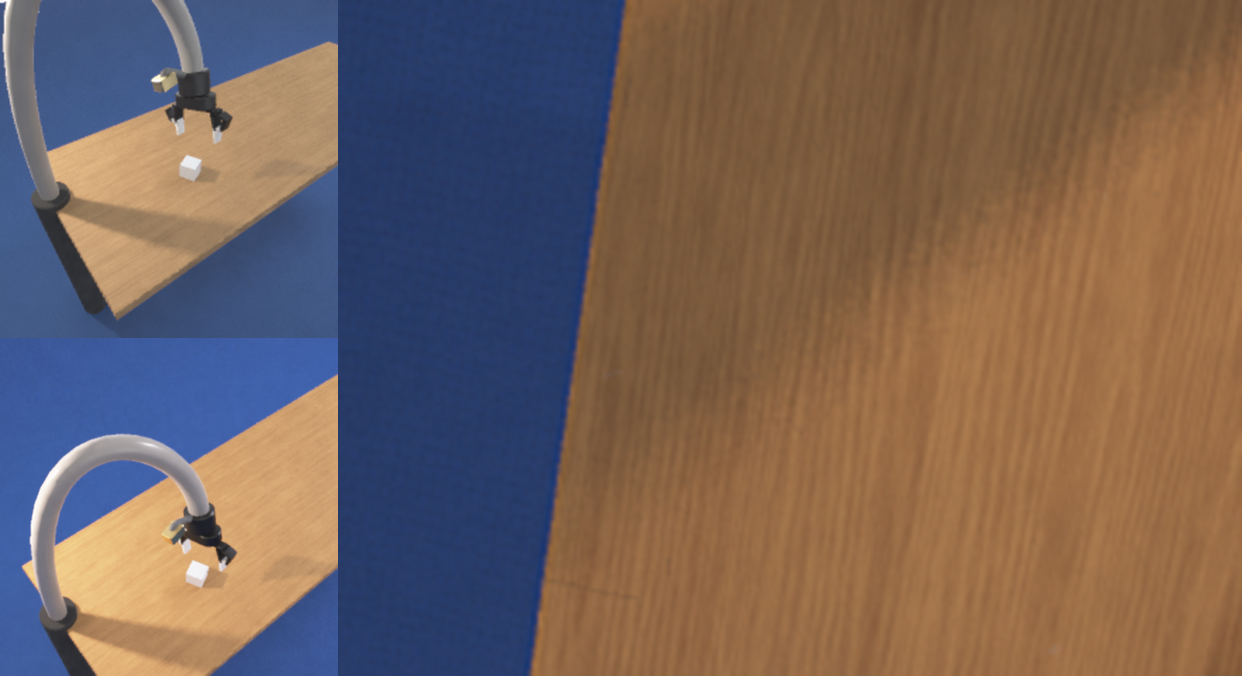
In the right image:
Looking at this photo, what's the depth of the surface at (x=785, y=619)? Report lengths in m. About 0.312 m from the camera.
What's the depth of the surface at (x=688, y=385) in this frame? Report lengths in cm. Depth: 32.6 cm.
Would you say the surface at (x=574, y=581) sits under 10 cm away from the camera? No.
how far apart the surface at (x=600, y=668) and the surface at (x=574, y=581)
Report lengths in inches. approx 0.9 in
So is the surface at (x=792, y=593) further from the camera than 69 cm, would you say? No.
